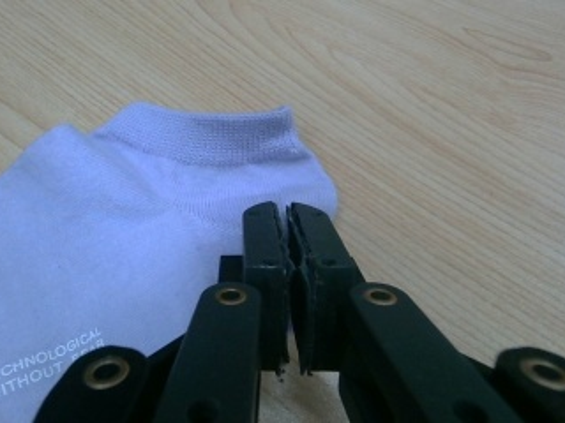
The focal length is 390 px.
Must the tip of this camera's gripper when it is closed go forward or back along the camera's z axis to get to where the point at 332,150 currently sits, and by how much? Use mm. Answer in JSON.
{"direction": "forward", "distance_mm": 23}

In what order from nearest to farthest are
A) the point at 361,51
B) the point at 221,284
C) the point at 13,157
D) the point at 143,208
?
the point at 221,284
the point at 143,208
the point at 13,157
the point at 361,51

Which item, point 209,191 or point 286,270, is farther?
point 209,191

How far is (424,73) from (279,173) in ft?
0.29

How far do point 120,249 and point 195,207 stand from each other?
0.87 inches

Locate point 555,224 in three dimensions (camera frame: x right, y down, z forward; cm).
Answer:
(8.5, 0.4, 12.8)

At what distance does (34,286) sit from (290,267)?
0.06 metres

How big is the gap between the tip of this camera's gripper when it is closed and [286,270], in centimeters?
3.2

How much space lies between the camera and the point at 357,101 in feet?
0.49

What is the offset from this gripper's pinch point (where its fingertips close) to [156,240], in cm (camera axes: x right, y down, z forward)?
(-3.1, 0.1, -1.8)

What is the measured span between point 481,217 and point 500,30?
10.0 centimetres

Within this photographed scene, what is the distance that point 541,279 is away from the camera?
0.387ft

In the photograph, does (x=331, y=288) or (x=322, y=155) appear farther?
(x=322, y=155)

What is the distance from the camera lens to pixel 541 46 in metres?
0.17

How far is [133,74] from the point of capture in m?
0.15

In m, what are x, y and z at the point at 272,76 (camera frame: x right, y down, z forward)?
(-0.004, -0.054, 0.153)

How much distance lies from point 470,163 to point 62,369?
136mm

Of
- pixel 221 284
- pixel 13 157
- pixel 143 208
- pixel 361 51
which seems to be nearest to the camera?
pixel 221 284

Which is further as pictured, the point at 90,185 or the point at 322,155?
the point at 322,155

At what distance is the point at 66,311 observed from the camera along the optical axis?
0.08 m

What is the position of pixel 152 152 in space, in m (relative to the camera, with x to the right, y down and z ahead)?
(-0.040, -0.018, 0.116)

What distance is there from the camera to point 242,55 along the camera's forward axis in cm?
15.8

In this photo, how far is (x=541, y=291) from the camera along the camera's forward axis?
11.6 cm

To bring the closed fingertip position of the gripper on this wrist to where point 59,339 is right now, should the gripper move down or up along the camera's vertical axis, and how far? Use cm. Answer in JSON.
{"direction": "down", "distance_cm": 2.2}

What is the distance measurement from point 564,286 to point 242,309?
4.01 inches

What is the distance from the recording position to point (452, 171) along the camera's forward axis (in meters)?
0.14

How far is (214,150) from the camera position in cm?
11.2
